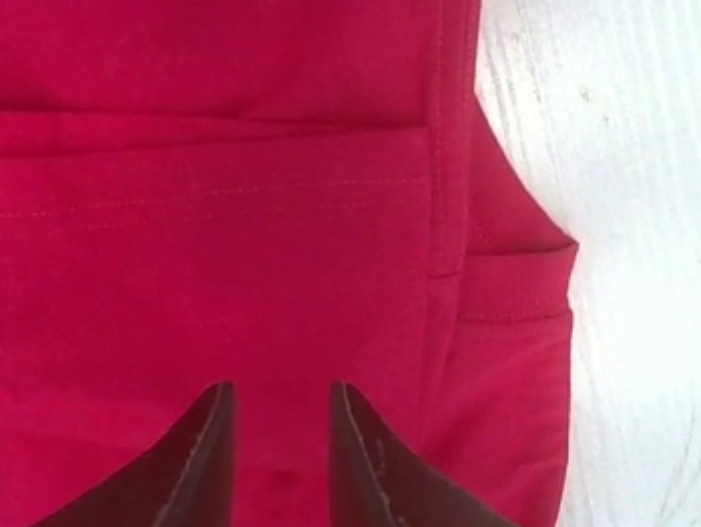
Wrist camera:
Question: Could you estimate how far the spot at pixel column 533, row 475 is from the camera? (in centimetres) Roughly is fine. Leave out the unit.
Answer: 25

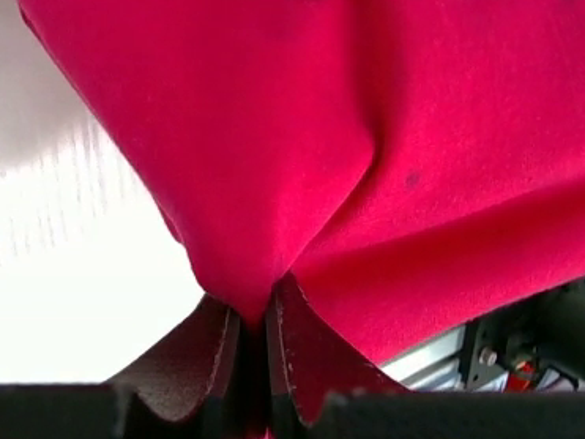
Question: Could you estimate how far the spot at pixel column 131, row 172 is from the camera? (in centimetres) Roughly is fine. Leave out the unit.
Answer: 26

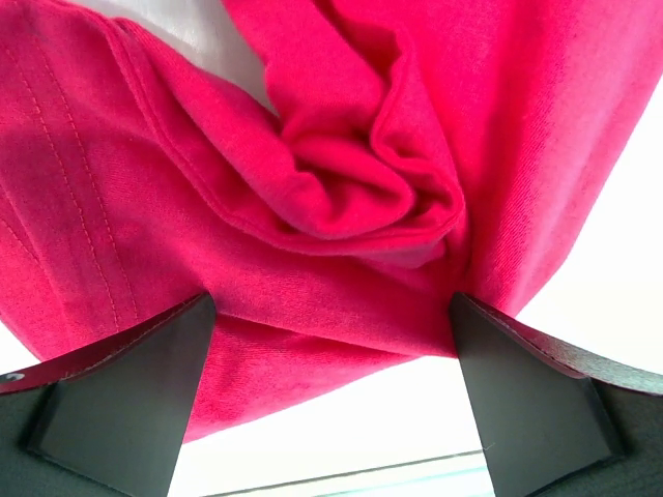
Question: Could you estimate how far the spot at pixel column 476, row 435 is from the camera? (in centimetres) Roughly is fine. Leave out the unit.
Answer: 23

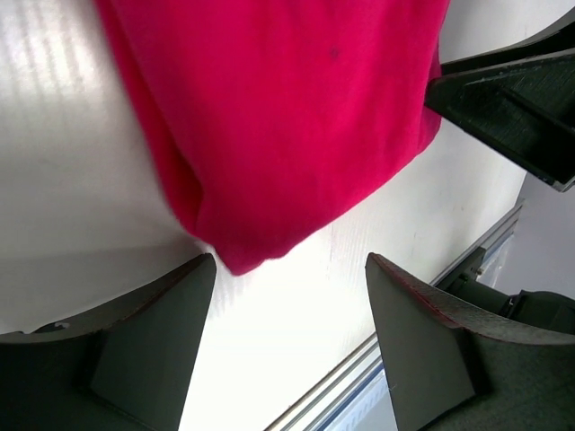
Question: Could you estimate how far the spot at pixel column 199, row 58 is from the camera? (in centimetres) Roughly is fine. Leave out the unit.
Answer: 10

